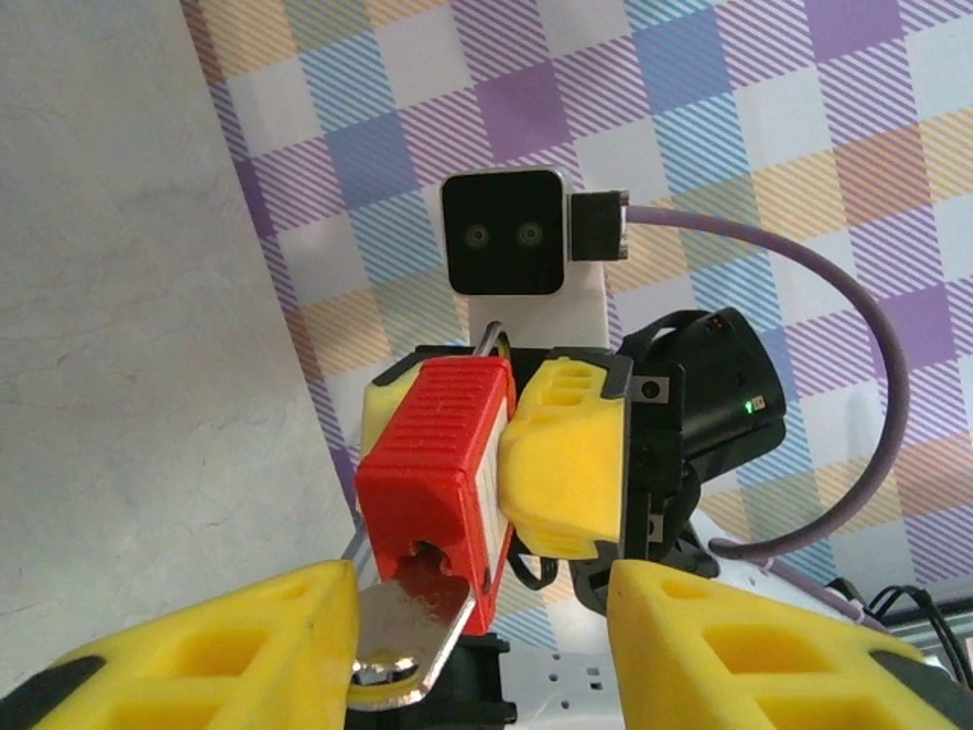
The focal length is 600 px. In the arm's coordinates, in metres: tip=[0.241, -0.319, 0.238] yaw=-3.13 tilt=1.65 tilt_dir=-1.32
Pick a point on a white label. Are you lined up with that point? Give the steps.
White label: at (494, 523)
Where the gripper would land if lowered straight down: (430, 608)
Error right in the picture ≈ 0.002 m
Error up in the picture ≈ 0.026 m
Picture right, in the arm's axes = (cos(yaw), sin(yaw)) = (cos(-3.13), sin(-3.13)) = (-1.000, -0.012)
Picture up, in the arm's axes = (-sin(yaw), cos(yaw)) = (0.012, -1.000)
Move = error right * picture right + error up * picture up = 0.002 * (-1.000, -0.012) + 0.026 * (0.012, -1.000) = (-0.002, -0.026) m
New position = tip + move = (0.241, -0.319) + (-0.002, -0.026) = (0.239, -0.345) m
Distance to move = sqrt((-0.002)^2 + (-0.026)^2) = 0.026 m
Lined up (within 0.02 m)? 0.026 >= 0.02, so no
